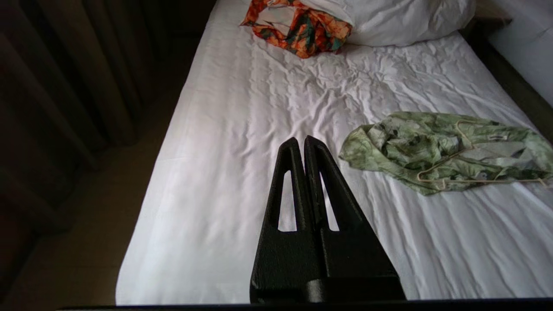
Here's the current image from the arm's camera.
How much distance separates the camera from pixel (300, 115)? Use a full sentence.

From the viewpoint of this photo, pixel (300, 115) is 33.8 inches away.

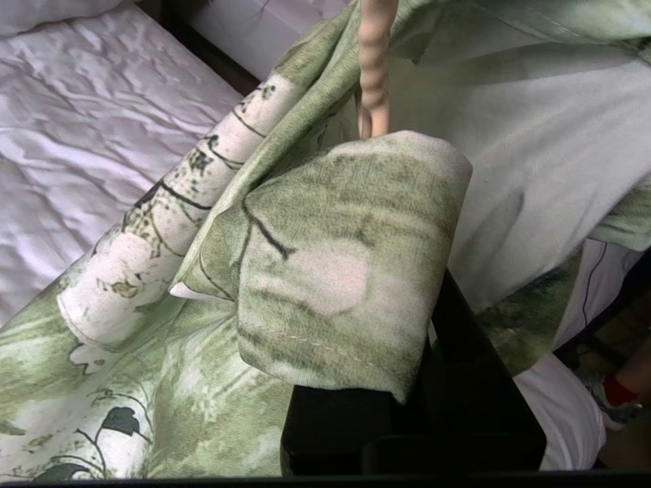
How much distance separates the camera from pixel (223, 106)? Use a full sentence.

From the viewpoint of this photo, pixel (223, 106) is 31.4 inches away.

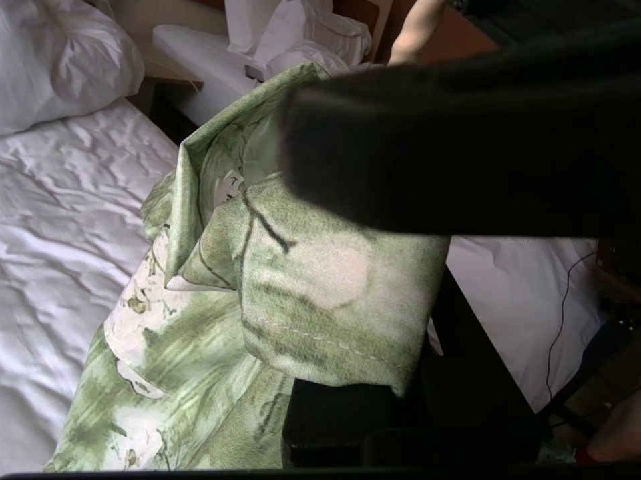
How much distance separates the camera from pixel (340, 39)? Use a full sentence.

From the viewpoint of this photo, pixel (340, 39) is 84.0 inches away.

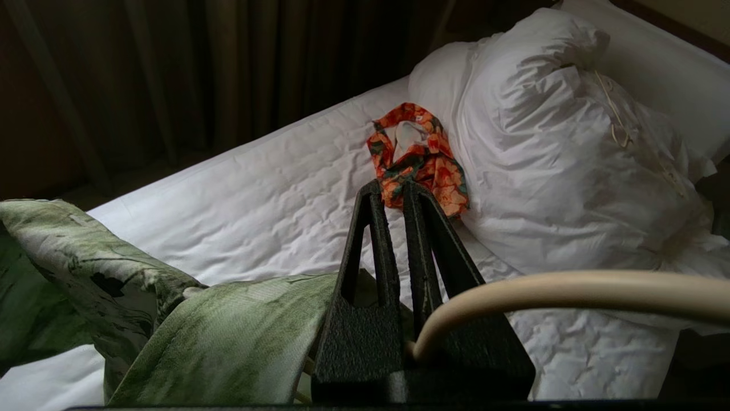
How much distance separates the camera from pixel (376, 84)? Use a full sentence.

From the viewpoint of this photo, pixel (376, 84) is 86.0 inches away.

